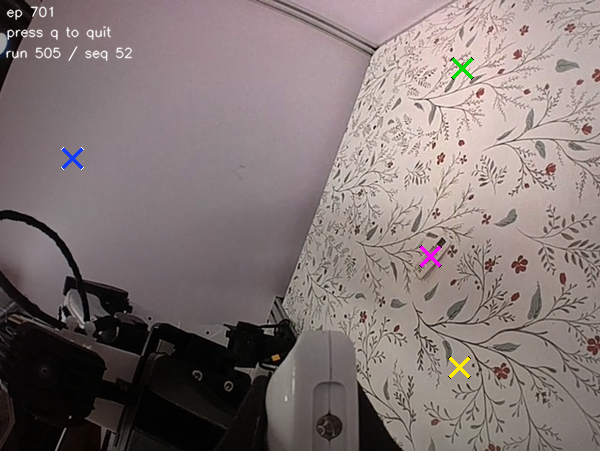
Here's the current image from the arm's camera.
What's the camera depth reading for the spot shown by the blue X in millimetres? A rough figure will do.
641 mm
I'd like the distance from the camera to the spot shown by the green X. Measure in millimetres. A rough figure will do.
390 mm
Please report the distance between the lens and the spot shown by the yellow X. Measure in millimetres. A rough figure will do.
265 mm
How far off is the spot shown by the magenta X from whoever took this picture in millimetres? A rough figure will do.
356 mm
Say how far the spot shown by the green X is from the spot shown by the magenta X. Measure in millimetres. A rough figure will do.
280 mm
